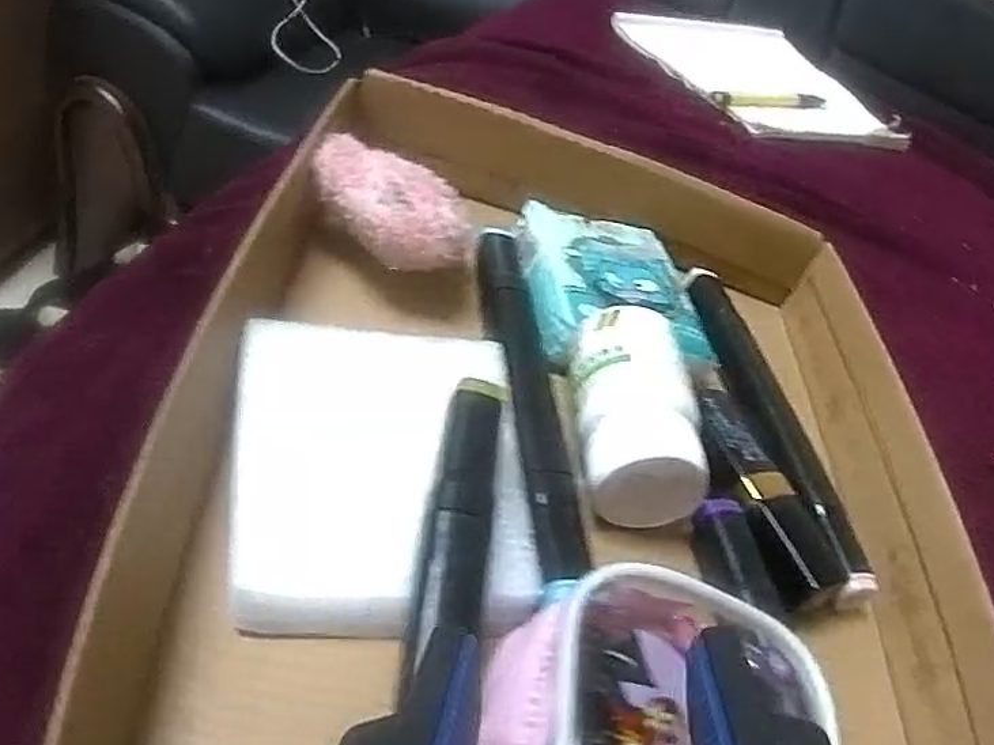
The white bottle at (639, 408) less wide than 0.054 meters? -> yes
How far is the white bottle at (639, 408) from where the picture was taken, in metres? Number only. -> 0.214
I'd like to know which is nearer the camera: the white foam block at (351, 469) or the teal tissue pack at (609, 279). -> white foam block
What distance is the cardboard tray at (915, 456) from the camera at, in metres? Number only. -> 0.254
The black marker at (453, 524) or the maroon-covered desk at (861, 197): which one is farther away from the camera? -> maroon-covered desk
